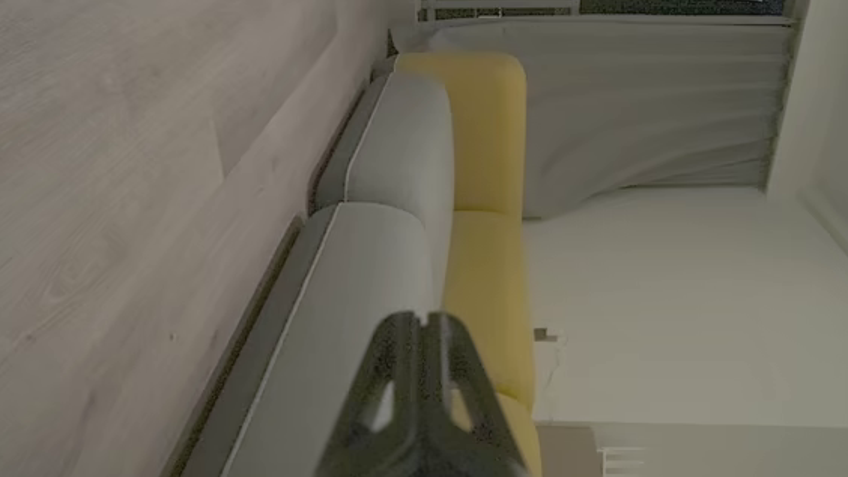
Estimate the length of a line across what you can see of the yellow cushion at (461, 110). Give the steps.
Real span ≈ 64.1 cm
Edge pixels: (461, 53), (461, 208)
Span in pixels = 208 − 53 = 155 px
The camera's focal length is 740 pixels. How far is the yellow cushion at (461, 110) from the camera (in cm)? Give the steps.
Depth = focal length × real span ÷ span in pixels = 740 × 64.1 ÷ 155 = 306.0 cm
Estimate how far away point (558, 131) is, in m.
3.811
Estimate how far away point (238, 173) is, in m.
1.483
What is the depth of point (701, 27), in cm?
375.8
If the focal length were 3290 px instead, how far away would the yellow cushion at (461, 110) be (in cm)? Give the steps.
Depth = focal length × real span ÷ span in pixels = 3290 × 64.1 ÷ 155 = 1360.6 cm
